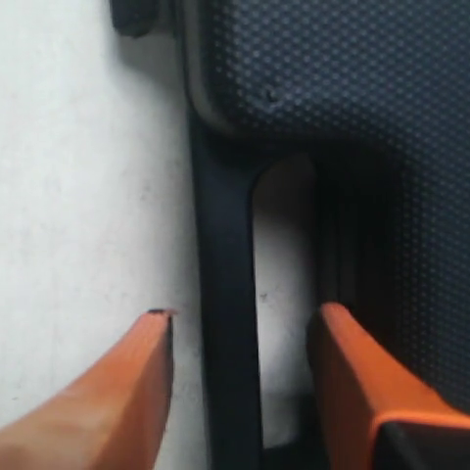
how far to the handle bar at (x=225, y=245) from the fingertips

The fingertips are 2.5 cm from the handle bar at (x=225, y=245).

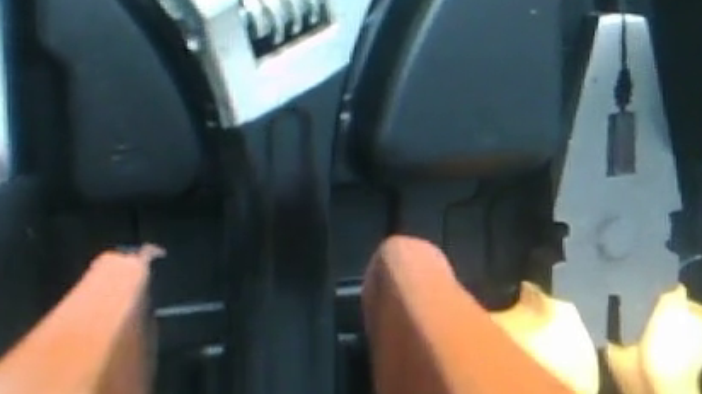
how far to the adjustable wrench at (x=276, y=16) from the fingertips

The fingertips are 4.3 cm from the adjustable wrench at (x=276, y=16).

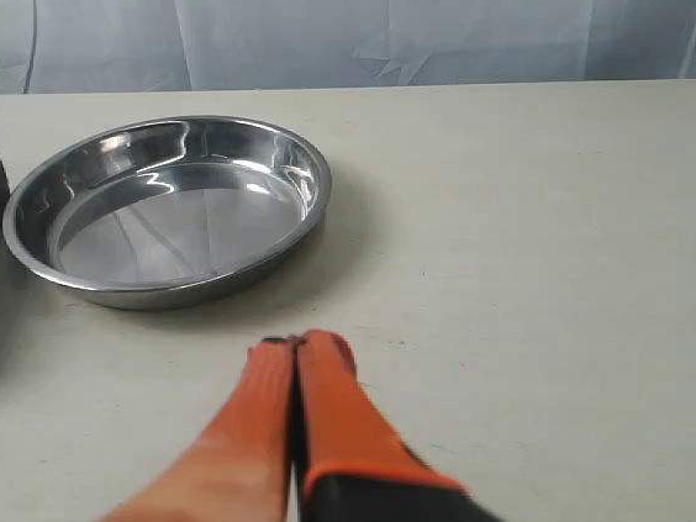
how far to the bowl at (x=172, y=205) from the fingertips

The fingertips are 39.6 cm from the bowl at (x=172, y=205).

